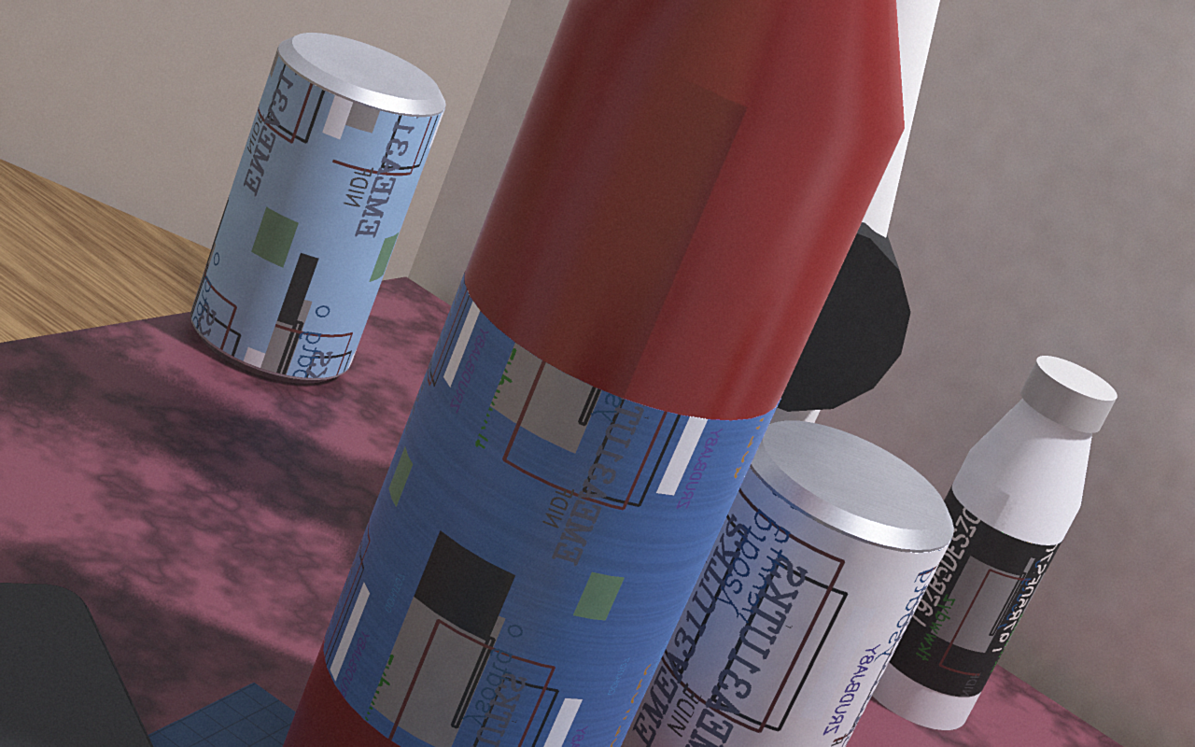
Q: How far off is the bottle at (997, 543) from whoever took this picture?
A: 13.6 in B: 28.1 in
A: B
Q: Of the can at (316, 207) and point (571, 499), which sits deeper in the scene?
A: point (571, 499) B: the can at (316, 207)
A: B
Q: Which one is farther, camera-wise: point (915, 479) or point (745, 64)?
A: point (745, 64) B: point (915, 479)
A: B
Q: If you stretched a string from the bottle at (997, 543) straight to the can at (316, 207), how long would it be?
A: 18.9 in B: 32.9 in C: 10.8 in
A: C
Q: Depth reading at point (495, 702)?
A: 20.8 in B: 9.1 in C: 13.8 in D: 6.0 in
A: A
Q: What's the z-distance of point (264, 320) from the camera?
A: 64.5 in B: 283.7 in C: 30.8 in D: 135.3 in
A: C
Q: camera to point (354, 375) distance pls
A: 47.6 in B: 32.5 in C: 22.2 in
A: B
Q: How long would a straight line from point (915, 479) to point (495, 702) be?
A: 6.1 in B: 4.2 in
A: A
